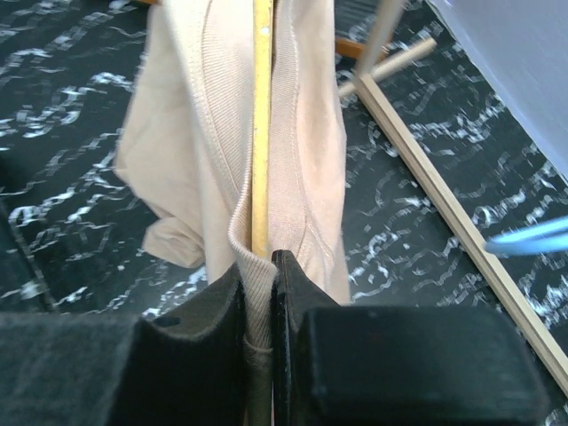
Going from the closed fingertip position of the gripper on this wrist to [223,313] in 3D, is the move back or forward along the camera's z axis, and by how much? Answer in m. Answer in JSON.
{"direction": "back", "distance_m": 0.068}

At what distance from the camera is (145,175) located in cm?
47.6

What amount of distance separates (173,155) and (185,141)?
25 mm

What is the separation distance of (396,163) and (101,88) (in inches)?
17.56

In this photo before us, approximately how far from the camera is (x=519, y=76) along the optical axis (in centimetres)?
50.3

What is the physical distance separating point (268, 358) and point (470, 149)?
0.52 metres

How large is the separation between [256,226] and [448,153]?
1.562 feet

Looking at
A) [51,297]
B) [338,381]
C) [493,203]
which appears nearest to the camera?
[338,381]

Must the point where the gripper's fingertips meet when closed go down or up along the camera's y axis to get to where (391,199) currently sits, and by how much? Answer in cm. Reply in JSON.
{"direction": "up", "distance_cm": 4.1}

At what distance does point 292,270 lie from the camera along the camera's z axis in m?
0.12

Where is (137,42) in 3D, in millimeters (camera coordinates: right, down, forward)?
(-224, -264, 524)

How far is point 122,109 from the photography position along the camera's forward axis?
50.5cm

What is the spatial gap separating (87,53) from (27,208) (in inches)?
9.60

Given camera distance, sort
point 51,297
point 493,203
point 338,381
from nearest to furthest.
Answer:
point 338,381 < point 51,297 < point 493,203

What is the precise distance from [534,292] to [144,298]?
536 mm

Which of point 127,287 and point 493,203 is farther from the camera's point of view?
point 493,203

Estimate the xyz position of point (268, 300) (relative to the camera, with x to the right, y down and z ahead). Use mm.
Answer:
(-5, 27, 111)

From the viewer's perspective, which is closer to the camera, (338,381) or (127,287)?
(338,381)

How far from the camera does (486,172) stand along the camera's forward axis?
50.9 centimetres

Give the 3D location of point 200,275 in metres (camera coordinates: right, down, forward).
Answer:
(-0.114, 0.080, 0.470)

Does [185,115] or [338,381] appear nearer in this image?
[338,381]

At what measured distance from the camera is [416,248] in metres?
0.49

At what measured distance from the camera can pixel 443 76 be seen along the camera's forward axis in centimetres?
53.3

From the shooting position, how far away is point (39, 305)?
0.46 meters

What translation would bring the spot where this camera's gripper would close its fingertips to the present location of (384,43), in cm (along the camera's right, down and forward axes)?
(12.8, -22.3, 26.6)

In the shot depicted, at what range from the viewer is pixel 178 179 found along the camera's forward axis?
46.1cm

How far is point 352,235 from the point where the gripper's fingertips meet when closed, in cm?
35.2
